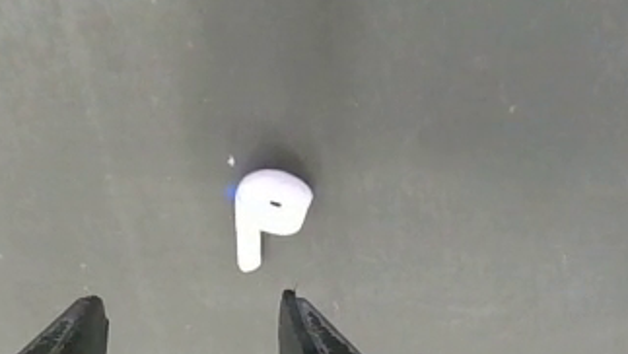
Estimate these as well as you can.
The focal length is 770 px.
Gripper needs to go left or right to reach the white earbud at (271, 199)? Right, that's it.
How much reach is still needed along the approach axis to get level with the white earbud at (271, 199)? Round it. 4 cm along the approach axis.
